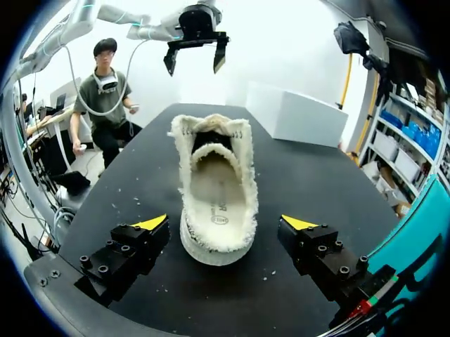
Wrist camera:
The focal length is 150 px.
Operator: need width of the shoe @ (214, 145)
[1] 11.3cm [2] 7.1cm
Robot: 2
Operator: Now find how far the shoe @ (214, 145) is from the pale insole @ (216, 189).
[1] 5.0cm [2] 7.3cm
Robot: 1
